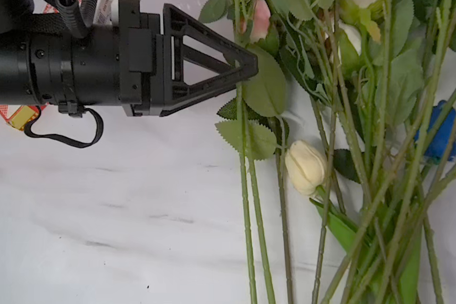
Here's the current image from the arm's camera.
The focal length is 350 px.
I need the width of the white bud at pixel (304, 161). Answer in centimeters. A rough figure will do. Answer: 4
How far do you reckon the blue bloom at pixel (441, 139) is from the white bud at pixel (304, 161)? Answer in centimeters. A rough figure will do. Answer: 11
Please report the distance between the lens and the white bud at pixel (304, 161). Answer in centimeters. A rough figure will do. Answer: 29
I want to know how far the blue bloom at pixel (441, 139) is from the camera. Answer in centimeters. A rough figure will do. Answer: 27
